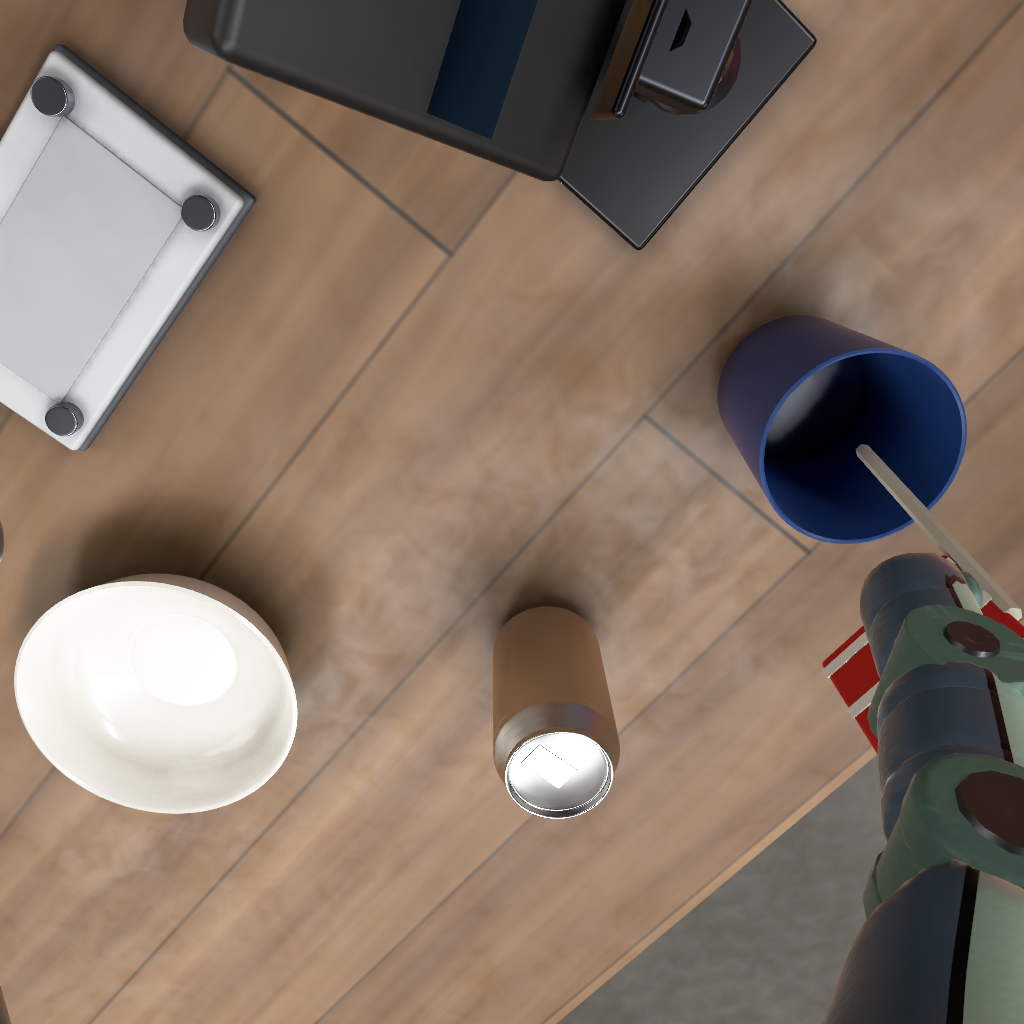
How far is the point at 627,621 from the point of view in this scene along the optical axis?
52.3cm

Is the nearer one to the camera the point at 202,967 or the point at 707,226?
the point at 707,226

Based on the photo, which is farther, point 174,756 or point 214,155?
point 174,756

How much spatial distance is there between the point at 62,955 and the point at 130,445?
39.0 centimetres

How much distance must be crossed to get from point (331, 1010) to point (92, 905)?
0.186 meters

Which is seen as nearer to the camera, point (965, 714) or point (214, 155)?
point (965, 714)

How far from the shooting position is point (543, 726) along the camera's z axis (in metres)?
0.412

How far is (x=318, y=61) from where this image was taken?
0.715ft

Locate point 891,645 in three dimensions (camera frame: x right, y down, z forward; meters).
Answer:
(0.036, 0.013, 0.085)

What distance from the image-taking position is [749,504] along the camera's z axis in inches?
19.50

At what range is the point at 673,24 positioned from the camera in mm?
274

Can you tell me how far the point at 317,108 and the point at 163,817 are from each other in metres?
0.438

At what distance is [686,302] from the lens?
0.451 meters

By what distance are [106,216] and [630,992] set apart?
1935 millimetres

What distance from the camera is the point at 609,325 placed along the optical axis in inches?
17.90

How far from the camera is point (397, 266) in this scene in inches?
17.36

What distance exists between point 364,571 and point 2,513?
200 millimetres

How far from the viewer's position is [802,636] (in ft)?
1.738

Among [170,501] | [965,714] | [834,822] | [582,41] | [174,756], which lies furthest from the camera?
[834,822]

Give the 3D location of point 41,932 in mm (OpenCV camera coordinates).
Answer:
(-324, 289, 610)

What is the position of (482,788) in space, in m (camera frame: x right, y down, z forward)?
(-0.019, 0.177, 0.569)

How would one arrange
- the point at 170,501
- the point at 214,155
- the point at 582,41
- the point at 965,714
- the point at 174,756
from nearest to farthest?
1. the point at 965,714
2. the point at 582,41
3. the point at 214,155
4. the point at 170,501
5. the point at 174,756

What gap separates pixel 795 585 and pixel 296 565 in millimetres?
288
